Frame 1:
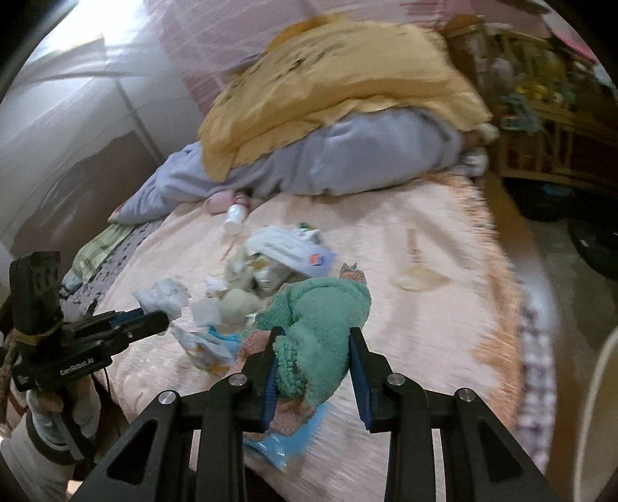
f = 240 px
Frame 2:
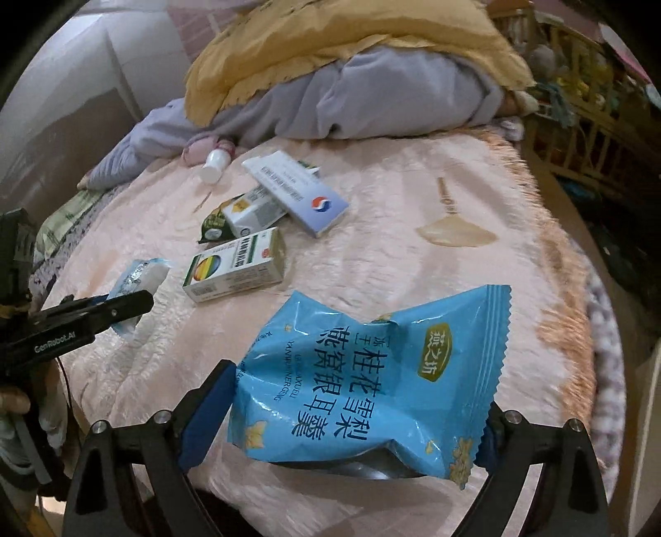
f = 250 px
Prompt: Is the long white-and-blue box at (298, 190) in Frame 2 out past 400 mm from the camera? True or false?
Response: False.

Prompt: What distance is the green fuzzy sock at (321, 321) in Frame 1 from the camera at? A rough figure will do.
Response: Roughly 111 mm.

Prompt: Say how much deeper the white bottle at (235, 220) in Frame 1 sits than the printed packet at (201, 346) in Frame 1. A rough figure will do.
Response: Roughly 275 mm.

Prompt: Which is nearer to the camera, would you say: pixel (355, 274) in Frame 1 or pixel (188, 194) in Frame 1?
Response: Pixel (355, 274) in Frame 1.

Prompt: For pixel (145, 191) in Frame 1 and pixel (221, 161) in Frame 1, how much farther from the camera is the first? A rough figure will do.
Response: Roughly 420 mm.

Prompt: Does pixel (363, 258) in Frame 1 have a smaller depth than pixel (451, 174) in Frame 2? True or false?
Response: False.

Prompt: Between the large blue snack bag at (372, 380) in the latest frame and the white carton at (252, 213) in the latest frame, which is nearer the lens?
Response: The large blue snack bag.

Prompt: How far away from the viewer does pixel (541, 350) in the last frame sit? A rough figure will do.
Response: Roughly 124 mm.

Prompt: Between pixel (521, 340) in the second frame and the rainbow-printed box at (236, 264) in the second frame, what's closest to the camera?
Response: Pixel (521, 340) in the second frame.

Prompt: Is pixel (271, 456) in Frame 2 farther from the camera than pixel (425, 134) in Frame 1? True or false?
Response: False.

